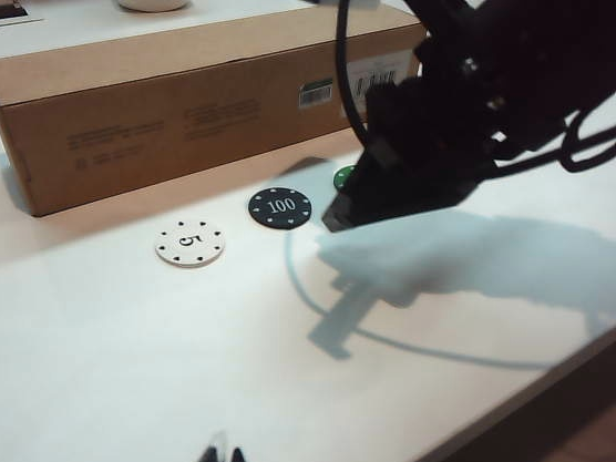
<question>To tow the box @ (104, 119) further from the centre of the photo, which side of it should the rope be tied to, right or left?
A) right B) left</question>
<answer>B) left</answer>
<question>For someone facing the lens head-on, which arm, right or left, would have to reach across their body to touch the white chip @ (193, 243)?
A) left B) right</question>
<answer>A) left</answer>
<question>If the white chip @ (193, 243) slid sideways at a constant speed, which way, right or left, would get it out of the photo later?
A) right B) left</question>
<answer>A) right</answer>
